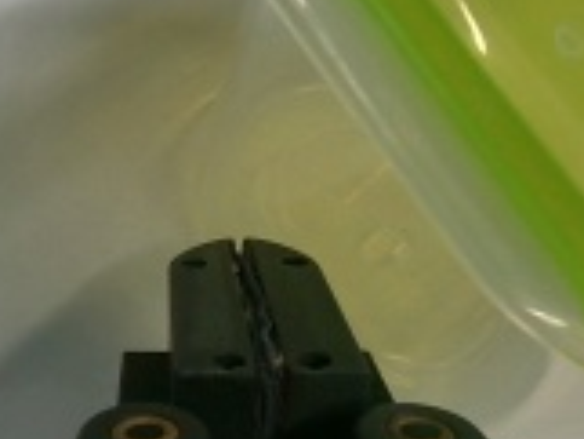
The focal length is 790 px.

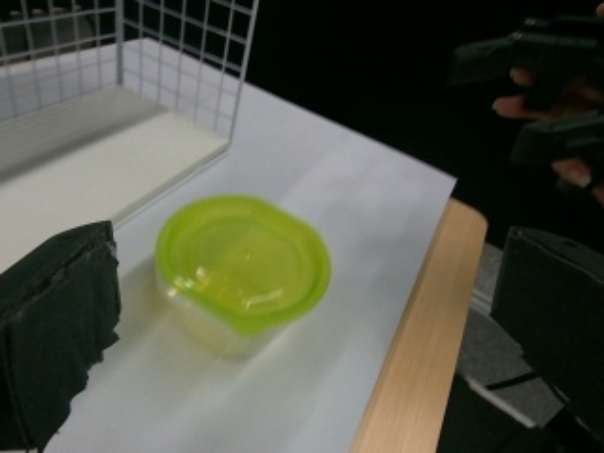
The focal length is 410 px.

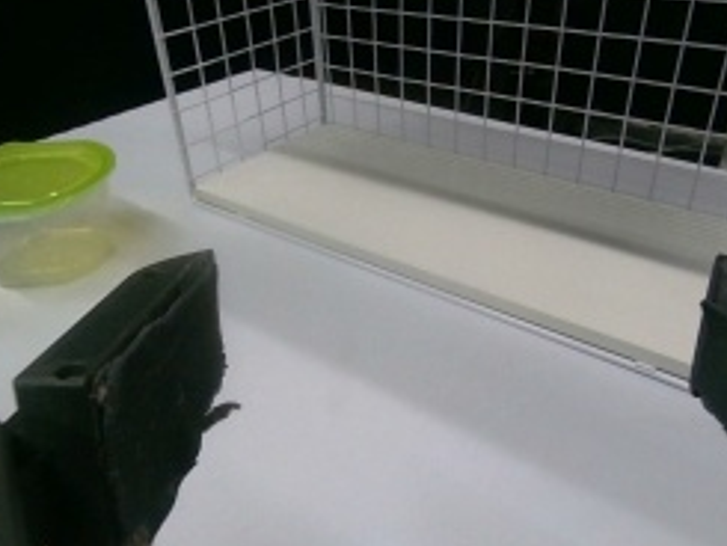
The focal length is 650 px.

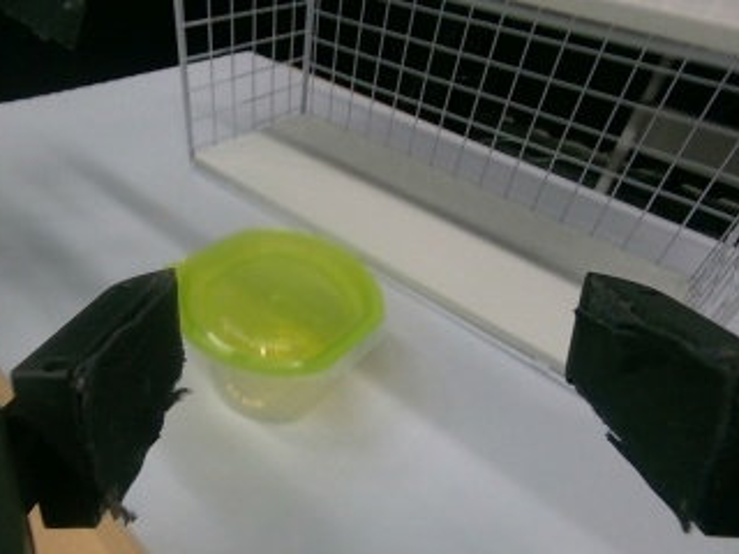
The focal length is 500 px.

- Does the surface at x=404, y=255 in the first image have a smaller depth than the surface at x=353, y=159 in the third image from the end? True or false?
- True.
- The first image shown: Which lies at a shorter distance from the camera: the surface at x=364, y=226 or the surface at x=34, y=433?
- The surface at x=34, y=433.
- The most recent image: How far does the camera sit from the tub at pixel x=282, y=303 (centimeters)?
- 25.9 centimetres.
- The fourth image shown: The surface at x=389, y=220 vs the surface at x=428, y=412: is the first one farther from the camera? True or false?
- True.
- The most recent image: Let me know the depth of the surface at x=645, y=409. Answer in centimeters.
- 8.1 centimetres.
